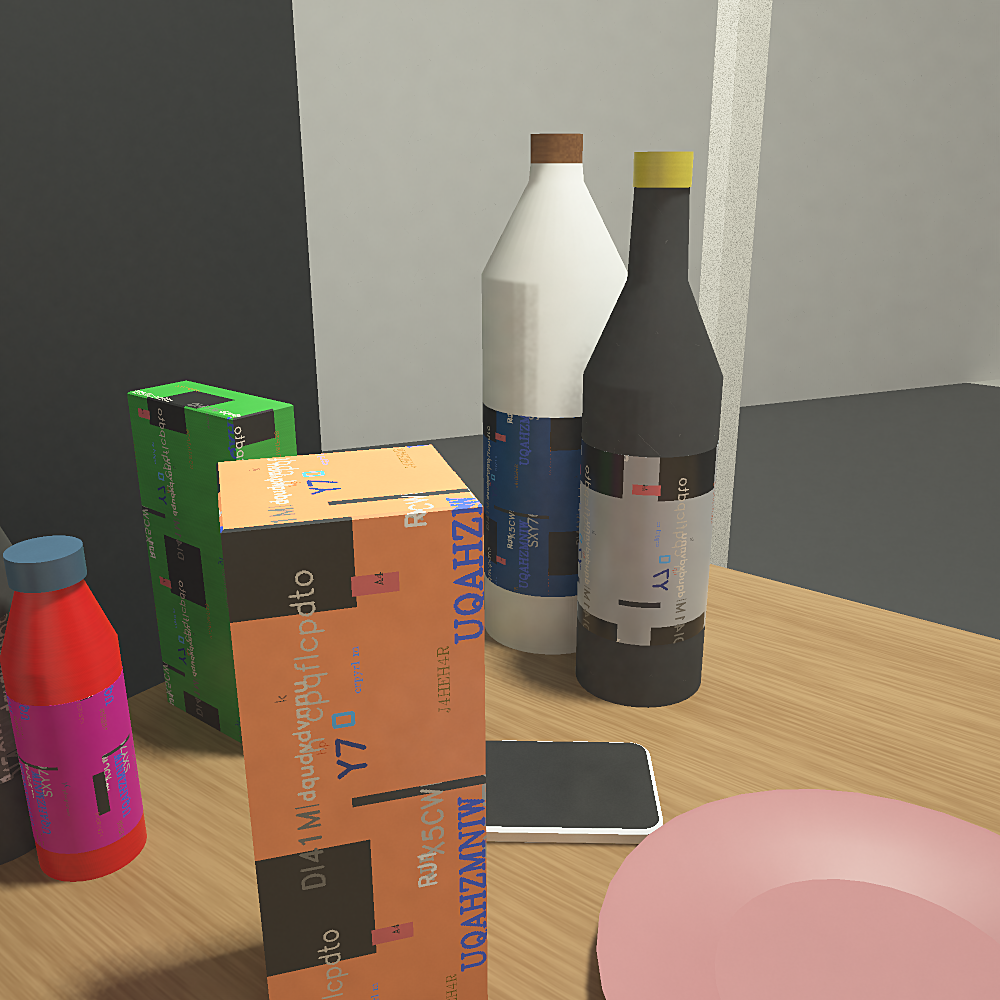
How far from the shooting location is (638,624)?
54.5 cm

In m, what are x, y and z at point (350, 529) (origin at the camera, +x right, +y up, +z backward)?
(-0.042, -0.008, -0.277)

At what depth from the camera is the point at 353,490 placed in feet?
0.98

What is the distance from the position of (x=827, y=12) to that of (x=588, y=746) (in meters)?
3.85

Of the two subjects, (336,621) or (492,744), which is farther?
(492,744)

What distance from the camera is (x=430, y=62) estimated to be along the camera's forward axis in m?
3.17

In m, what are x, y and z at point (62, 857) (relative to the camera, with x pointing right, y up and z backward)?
(-0.190, -0.155, -0.424)

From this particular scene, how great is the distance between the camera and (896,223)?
13.230 feet

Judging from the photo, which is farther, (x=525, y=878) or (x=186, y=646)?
(x=186, y=646)

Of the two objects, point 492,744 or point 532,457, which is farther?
point 532,457

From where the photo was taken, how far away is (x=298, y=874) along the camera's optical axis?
30.9 cm

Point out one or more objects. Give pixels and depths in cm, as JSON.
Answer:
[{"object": "box", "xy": [362, 719], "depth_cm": 29.8}]

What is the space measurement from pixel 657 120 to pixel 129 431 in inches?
121.94

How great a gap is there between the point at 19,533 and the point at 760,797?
618 mm

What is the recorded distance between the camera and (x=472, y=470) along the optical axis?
3.23 metres

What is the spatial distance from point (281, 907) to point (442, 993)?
0.07 metres

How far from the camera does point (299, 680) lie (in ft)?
0.94

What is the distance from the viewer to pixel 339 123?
3.12 meters
